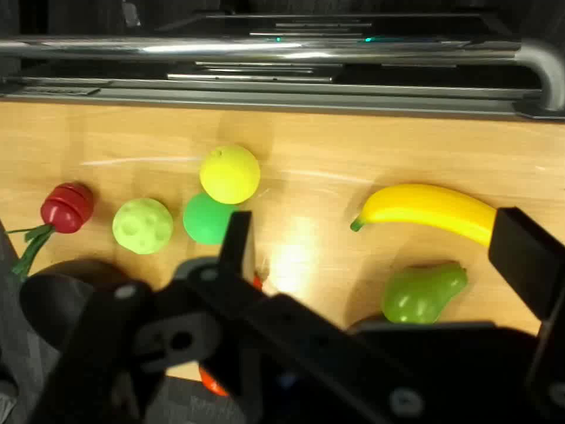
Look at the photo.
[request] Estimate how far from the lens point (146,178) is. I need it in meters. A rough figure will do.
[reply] Roughly 0.52 m
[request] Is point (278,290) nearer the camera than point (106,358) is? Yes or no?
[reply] No
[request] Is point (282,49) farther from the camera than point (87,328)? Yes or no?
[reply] Yes
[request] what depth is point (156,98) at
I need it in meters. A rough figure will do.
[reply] Roughly 0.48 m
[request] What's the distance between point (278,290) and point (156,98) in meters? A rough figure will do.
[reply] Roughly 0.27 m
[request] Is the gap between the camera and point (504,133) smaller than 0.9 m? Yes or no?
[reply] Yes
